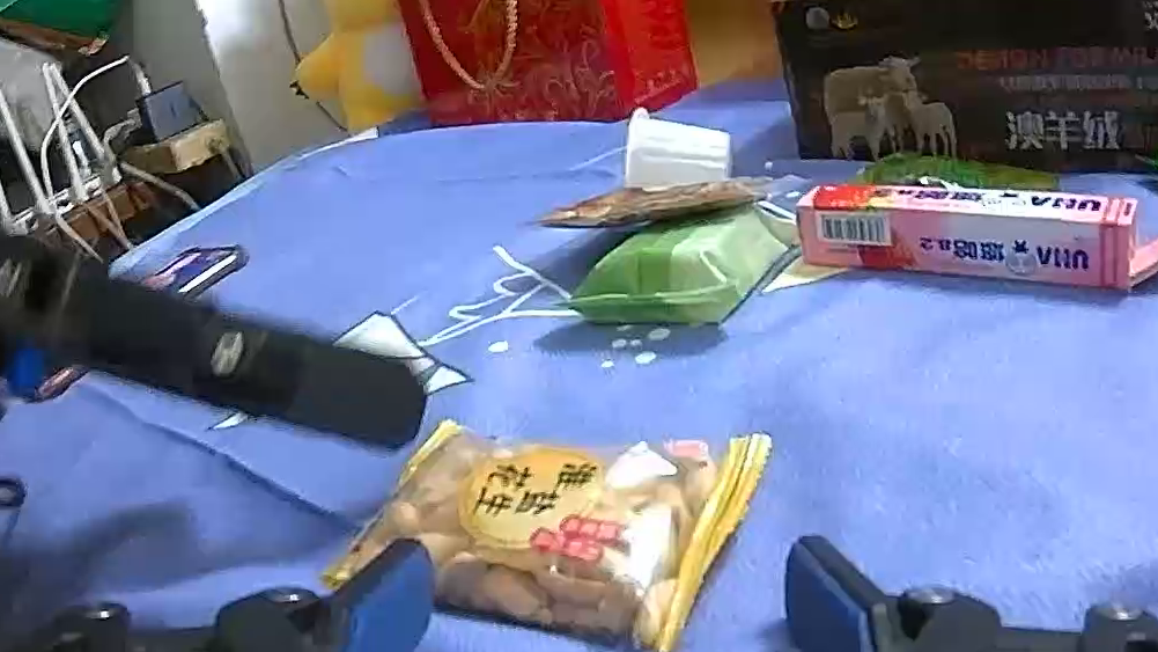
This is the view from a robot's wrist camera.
1. Pushing the dark box at x=1074, y=64 rightward: does that bring it nearer the image centre?
no
2. If an object at the centre and the dark box at x=1074, y=64 were listed from right to left, would the dark box at x=1074, y=64 be listed after or before the centre object?
before
